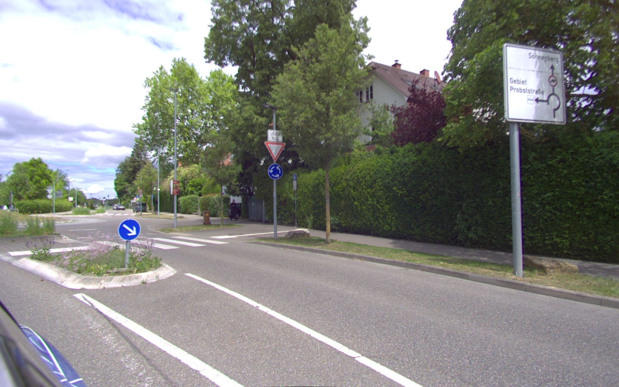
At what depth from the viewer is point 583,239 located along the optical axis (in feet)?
27.0

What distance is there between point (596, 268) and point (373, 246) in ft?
19.1

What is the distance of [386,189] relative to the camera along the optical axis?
13.6m

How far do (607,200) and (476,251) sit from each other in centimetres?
332

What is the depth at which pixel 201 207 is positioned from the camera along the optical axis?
35452mm

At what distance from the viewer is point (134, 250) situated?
32.8 ft

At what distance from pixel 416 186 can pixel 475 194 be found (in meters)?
2.34

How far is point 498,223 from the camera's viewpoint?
9843mm

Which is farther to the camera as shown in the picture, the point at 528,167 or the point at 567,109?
the point at 528,167

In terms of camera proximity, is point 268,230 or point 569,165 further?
point 268,230

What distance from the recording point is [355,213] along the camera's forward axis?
1516cm

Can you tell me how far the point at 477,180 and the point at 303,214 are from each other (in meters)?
10.4

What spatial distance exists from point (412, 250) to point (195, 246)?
24.3ft

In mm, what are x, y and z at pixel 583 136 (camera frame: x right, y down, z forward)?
(7378, -1433, 8507)

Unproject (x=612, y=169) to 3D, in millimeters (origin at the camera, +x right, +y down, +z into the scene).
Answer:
(7438, -548, 7783)

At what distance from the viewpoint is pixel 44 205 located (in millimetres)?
50793

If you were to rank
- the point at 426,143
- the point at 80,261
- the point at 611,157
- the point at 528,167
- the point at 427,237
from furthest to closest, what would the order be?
the point at 426,143 > the point at 427,237 > the point at 528,167 > the point at 611,157 > the point at 80,261

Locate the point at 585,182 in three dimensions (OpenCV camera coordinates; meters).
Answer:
(7.16, -0.25, 8.19)

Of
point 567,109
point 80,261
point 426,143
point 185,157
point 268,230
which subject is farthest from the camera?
point 185,157

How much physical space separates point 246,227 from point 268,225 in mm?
1894

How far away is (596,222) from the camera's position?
8018 mm

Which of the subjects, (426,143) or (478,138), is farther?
(426,143)

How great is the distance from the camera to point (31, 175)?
51.7 m
